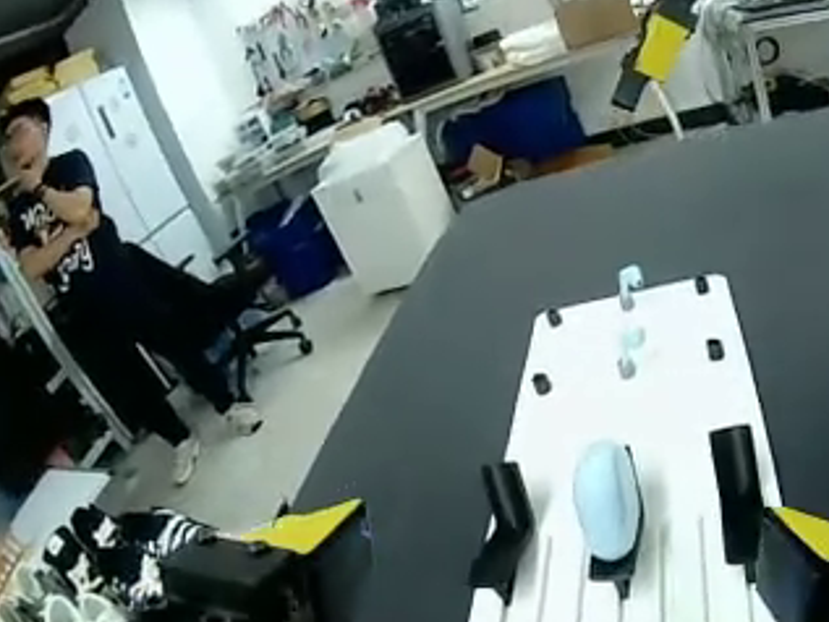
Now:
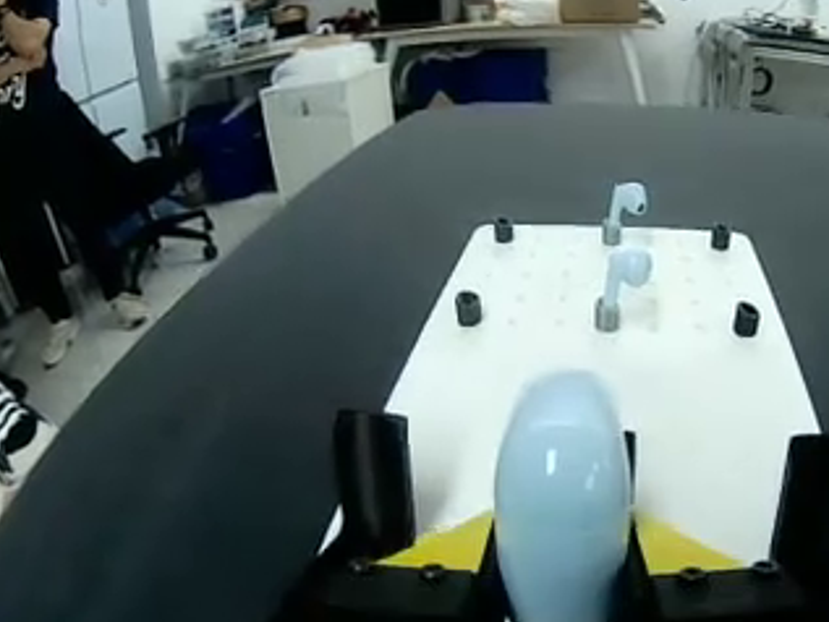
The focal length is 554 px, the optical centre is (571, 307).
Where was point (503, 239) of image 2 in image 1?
[555, 324]
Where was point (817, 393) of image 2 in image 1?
[764, 391]
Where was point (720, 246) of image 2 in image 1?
[702, 291]
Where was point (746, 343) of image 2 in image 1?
[718, 366]
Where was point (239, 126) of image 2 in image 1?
[299, 224]
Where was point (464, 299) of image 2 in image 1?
[537, 379]
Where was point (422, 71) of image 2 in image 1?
[454, 128]
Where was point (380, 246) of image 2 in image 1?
[473, 345]
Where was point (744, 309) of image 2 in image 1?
[712, 343]
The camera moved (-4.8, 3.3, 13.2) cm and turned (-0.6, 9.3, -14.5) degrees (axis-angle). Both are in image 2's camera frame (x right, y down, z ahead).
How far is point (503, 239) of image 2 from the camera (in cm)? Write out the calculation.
In image 1: (555, 324)
Lens distortion: small
Without the rotation = (555, 324) rotated by (0.6, -9.3, 14.5) degrees = (462, 302)
Parallax in y = 302 - 239 = 63 px
Pixels from centre = 302 - 307 = -5 px
Depth = (focal length * move down - pixels from centre * move ahead) / parallax = (554 * 3.3 - (-5) * 13.2) / 63 = (1828.2 - (-66)) / 63 = 1894.2 / 63 = 30.1 cm
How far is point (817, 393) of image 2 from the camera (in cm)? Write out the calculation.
In image 1: (764, 391)
Lens distortion: too large to triangulate
Estimated depth: about 21.0 cm
